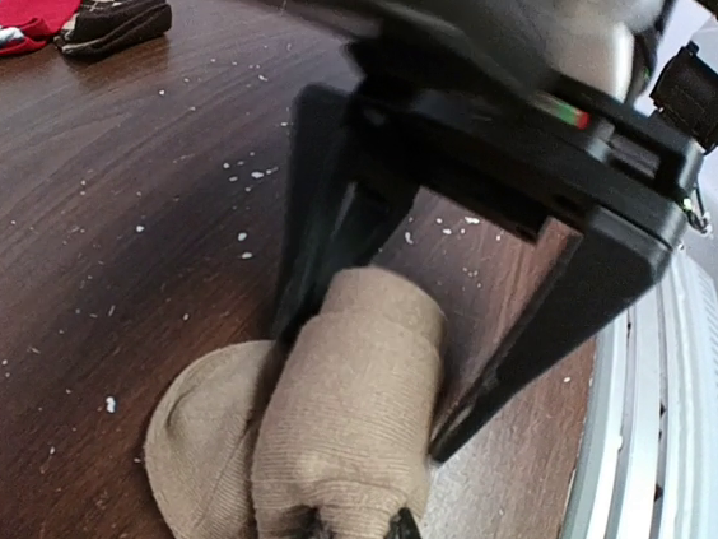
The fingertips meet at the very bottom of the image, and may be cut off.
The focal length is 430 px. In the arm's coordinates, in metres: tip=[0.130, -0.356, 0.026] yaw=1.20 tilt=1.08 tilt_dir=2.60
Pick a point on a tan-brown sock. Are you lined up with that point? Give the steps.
Tan-brown sock: at (340, 449)
Where the gripper would land if lowered straight down: (357, 527)
Offset right in the image: about -0.009 m
Offset up in the image: about 0.015 m
Image right, in the arm's axes = (cos(yaw), sin(yaw)) = (cos(1.20), sin(1.20)) = (0.362, 0.932)
Image up, in the arm's axes = (-sin(yaw), cos(yaw)) = (-0.932, 0.362)
Move = offset right * image right + offset up * image up = -0.009 * (0.362, 0.932) + 0.015 * (-0.932, 0.362) = (-0.017, -0.003) m
Target = tip + move = (0.130, -0.356) + (-0.017, -0.003) = (0.113, -0.359) m
Length of the move = sqrt((-0.017)^2 + (-0.003)^2) = 0.017 m
Lined up (within 0.02 m)? 0.017 < 0.02, so yes
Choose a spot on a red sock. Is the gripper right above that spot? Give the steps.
Red sock: at (29, 24)
Where the gripper would land if lowered straight down: (357, 527)
Offset right in the image: about -0.228 m
Offset up in the image: about 0.247 m
Image right, in the arm's axes = (cos(yaw), sin(yaw)) = (cos(1.20), sin(1.20)) = (0.362, 0.932)
Image up, in the arm's axes = (-sin(yaw), cos(yaw)) = (-0.932, 0.362)
Move = offset right * image right + offset up * image up = -0.228 * (0.362, 0.932) + 0.247 * (-0.932, 0.362) = (-0.313, -0.123) m
Target = tip + move = (0.130, -0.356) + (-0.313, -0.123) = (-0.183, -0.479) m
Length of the move = sqrt((-0.313)^2 + (-0.123)^2) = 0.336 m
Lined up (within 0.02 m)? 0.336 >= 0.02, so no
